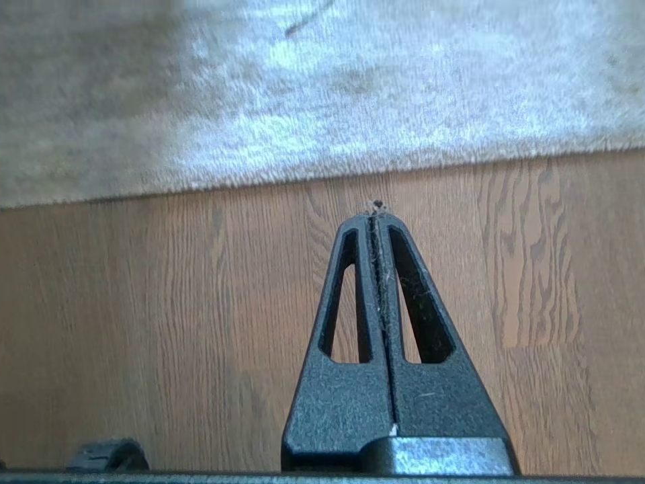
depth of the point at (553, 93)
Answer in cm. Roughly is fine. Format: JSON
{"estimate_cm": 62}
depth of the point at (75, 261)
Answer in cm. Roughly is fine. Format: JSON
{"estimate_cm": 65}
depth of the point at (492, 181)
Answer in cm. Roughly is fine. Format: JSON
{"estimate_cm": 61}
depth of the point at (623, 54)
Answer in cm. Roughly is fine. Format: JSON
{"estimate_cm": 62}
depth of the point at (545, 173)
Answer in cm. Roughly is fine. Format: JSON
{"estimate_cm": 61}
